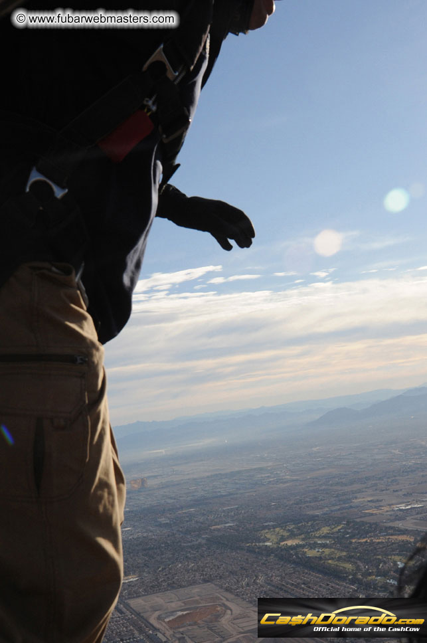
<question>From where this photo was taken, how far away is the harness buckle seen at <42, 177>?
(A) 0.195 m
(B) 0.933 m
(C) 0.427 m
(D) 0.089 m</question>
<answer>B</answer>
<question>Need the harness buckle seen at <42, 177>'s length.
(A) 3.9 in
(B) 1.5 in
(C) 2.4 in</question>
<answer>C</answer>
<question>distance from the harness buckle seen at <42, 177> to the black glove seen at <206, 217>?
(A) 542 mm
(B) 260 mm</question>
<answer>A</answer>
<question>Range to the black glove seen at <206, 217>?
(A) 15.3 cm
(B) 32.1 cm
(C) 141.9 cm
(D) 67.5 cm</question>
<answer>C</answer>
